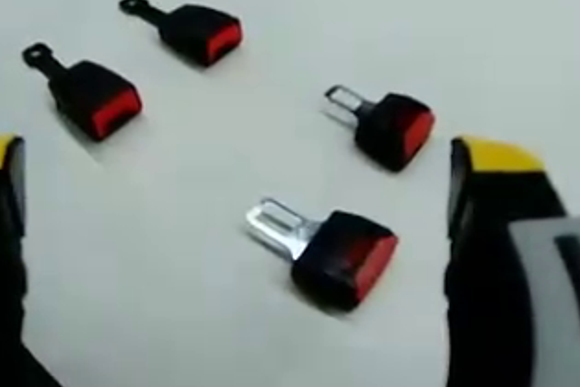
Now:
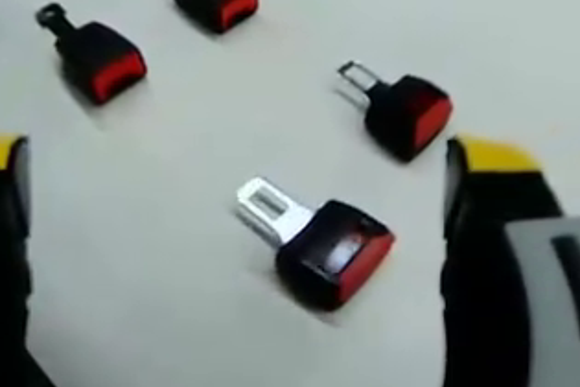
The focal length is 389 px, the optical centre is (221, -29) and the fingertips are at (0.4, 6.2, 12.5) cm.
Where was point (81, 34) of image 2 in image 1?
[73, 73]
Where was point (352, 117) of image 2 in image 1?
[342, 136]
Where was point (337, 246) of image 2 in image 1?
[351, 252]
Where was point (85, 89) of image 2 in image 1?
[83, 126]
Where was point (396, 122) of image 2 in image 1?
[385, 137]
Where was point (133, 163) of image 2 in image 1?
[139, 193]
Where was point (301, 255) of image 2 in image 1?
[316, 263]
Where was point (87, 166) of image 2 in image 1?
[93, 200]
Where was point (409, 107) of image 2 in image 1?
[395, 123]
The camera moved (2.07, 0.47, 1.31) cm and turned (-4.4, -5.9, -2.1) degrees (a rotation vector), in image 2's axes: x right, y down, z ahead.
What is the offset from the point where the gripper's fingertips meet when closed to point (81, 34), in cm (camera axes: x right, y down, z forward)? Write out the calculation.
Same point in image 1: (73, 73)
Lens distortion: too large to triangulate
Estimated depth ≈ 29.8 cm
Right of the camera ≈ -11.3 cm
Down from the camera ≈ 5.1 cm
From the fingertips = (right, down, depth) - fingertips = (-11.3, 5.1, 29.8) - (0.4, 6.2, 12.5) = (-11.7, -1.1, 17.3) cm
Between the fingers? no
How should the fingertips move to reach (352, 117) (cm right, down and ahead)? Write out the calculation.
Same point in image 1: (342, 136)
Lens distortion: large, but it mostly cancels out here
With the camera's turn undone = (342, 136) rotated by (4.4, 5.9, 2.1) degrees = (377, 112)
Disparity in x = 377 - 352 = 25 px
Pixels from centre = 377 - 221 = 156 px
Depth = (focal length * move right - pixels from centre * move ahead) / disparity = (389 * 2.07 - 156 * 1.31) / 25 = (805.23 - 204.36) / 25 = 600.87 / 25 = 24.0 cm
Right of the camera ≈ 8.9 cm
Down from the camera ≈ 9.9 cm
From the fingertips = (right, down, depth) - fingertips = (8.9, 9.9, 24.0) - (0.4, 6.2, 12.5) = (8.5, 3.7, 11.5) cm
Between the fingers? no
